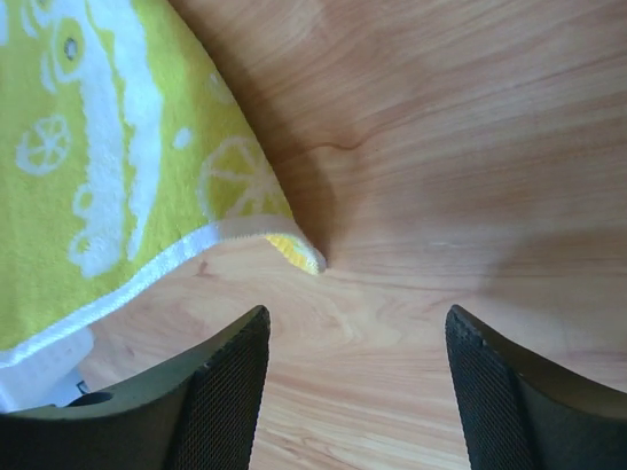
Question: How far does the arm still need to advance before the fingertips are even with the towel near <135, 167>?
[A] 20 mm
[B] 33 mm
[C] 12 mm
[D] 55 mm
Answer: [D]

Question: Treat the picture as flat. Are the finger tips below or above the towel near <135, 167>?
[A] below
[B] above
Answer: [A]

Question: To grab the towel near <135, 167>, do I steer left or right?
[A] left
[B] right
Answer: [A]

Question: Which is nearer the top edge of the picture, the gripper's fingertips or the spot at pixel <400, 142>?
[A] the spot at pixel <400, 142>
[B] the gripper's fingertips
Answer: [A]

